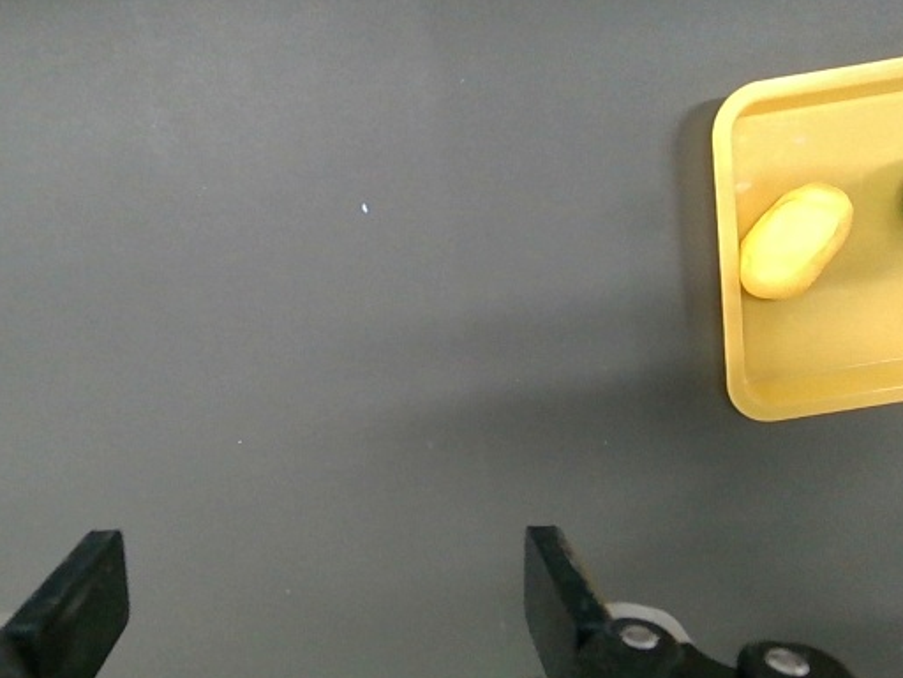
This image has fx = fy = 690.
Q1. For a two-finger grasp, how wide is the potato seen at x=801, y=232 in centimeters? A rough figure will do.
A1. 5 centimetres

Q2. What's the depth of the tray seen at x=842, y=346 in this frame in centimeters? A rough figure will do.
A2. 55 centimetres

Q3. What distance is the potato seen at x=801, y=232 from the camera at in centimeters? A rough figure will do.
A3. 48 centimetres

